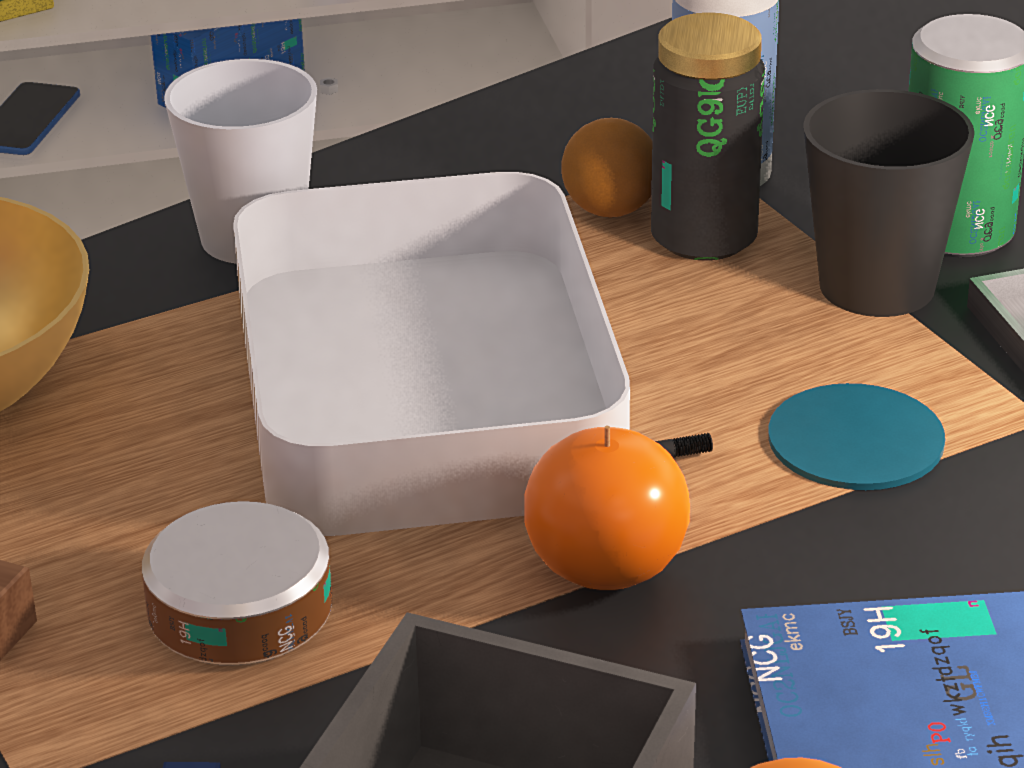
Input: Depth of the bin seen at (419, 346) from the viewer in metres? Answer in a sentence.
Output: The bin seen at (419, 346) sits about 1.37 m away.
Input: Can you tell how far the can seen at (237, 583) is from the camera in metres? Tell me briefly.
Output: Approximately 1.15 m.
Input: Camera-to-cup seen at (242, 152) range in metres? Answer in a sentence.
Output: It's 1.39 m away.
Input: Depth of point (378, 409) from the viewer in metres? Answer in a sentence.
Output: It's 1.32 m away.
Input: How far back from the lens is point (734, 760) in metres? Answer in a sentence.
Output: That's 1.10 m.
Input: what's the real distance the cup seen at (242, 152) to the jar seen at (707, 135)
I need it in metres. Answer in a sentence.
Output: I'd say 0.25 m.
